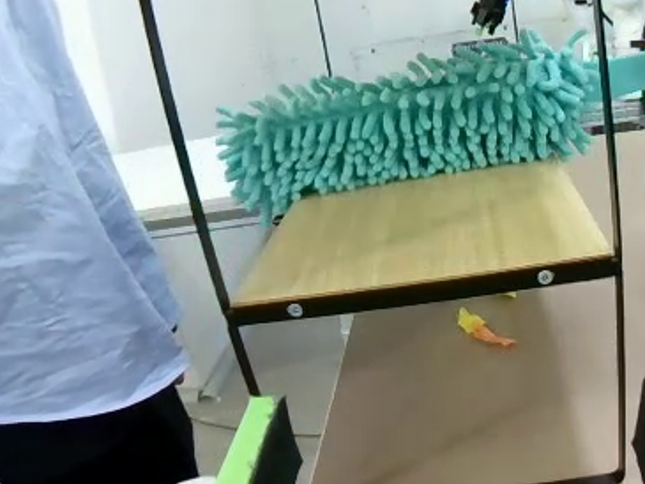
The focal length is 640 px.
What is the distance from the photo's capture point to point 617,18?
1785 mm

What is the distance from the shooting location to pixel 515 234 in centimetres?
33.5

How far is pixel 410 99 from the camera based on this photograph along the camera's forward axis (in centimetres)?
42.3

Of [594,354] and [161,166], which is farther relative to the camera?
[161,166]

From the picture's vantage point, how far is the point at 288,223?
0.430 metres

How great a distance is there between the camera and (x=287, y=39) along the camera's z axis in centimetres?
339.0

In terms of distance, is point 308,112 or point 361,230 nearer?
point 361,230

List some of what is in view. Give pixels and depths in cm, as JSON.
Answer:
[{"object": "duster", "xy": [414, 129], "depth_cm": 43.2}, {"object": "shelf", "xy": [432, 237], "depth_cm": 35.4}]

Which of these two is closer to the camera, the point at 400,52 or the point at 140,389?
the point at 140,389

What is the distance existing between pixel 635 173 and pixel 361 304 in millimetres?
662

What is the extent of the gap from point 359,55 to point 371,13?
24.4 centimetres

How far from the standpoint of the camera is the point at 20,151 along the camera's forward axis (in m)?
0.453

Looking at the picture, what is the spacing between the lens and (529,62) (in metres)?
0.403

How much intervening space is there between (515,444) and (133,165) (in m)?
1.456

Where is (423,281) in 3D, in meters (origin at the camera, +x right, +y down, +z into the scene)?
(0.049, 0.020, 0.310)

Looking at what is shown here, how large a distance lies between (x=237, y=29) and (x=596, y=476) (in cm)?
299.2

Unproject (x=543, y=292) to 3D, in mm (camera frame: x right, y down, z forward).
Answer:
(212, 50, 586)

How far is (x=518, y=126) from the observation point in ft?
1.377
